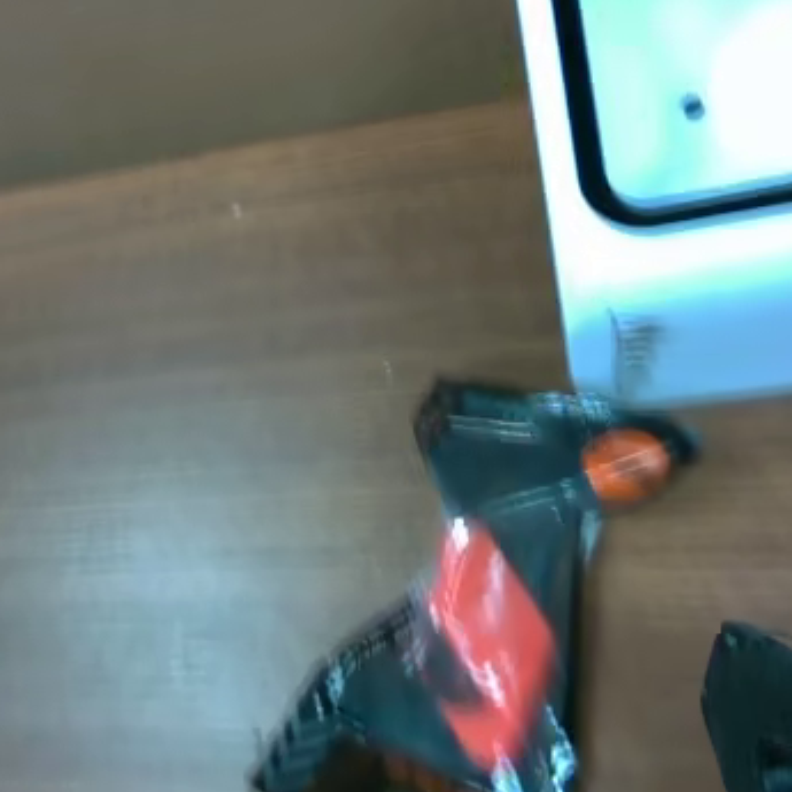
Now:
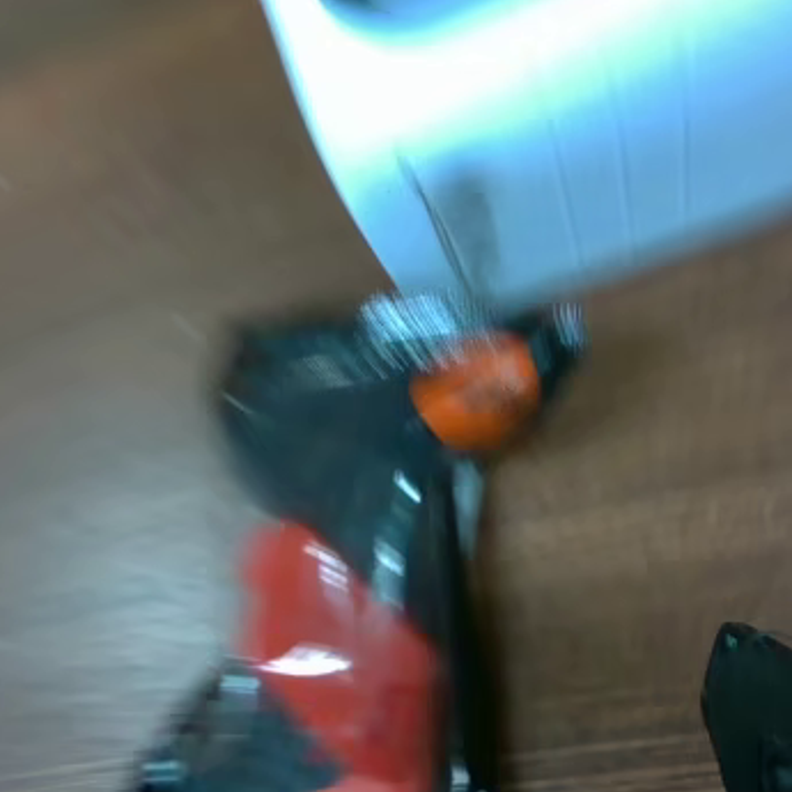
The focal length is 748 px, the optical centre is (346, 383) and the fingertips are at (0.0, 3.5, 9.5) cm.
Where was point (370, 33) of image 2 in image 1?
[616, 229]
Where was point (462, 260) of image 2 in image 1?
[621, 375]
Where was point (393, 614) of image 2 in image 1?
[533, 599]
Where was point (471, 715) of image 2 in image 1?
[567, 688]
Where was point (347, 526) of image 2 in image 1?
[513, 535]
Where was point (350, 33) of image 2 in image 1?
[605, 230]
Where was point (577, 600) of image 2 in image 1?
[652, 619]
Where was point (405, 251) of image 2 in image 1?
[591, 363]
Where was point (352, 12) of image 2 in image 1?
[609, 220]
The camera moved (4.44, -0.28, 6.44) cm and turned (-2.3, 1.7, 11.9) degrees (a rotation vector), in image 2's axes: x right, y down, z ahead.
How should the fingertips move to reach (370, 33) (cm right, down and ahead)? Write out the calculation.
Match in image 1: (616, 229)
Lens distortion: small
Without the rotation = (616, 229) rotated by (2.3, -1.7, -11.9) degrees = (553, 149)
Shift in x = 553 - 370 = 183 px
Pixels from centre = 553 - 346 = 207 px
Depth = (focal length * move right - pixels from centre * move ahead) / shift = (748 * 4.44 - 207 * 6.44) / 183 = (3321.12 - 1333.08) / 183 = 1988.04 / 183 = 10.9 cm
Right of the camera = (x - centre x) * depth / focal length = (370 - 346) * 10.9 / 748 = 0.3 cm
Down from the camera = (y - centre y) * depth / focal length = (33 - 383) * 10.9 / 748 = -5.1 cm
Offset = (right, down, depth) - fingertips = (0.3, -5.1, 10.9) - (0.0, 3.5, 9.5) = (0.3, -8.6, 1.4) cm
Would the fingertips close on that exact spot? no
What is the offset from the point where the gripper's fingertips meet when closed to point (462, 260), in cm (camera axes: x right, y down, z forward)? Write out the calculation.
Match in image 1: (621, 375)
Lens distortion: small
Without the rotation = (621, 375) rotated by (2.3, -1.7, -11.9) degrees = (586, 292)
Shift in x = 586 - 462 = 124 px
Pixels from centre = 586 - 346 = 240 px
Depth = (focal length * move right - pixels from centre * move ahead) / shift = (748 * 4.44 - 240 * 6.44) / 124 = (3321.12 - 1545.6) / 124 = 1775.52 / 124 = 14.3 cm
Right of the camera = (x - centre x) * depth / focal length = (462 - 346) * 14.3 / 748 = 2.2 cm
Down from the camera = (y - centre y) * depth / focal length = (260 - 383) * 14.3 / 748 = -2.4 cm
Offset = (right, down, depth) - fingertips = (2.2, -2.4, 14.3) - (0.0, 3.5, 9.5) = (2.2, -5.9, 4.8) cm
Would the fingertips close on that exact spot? no
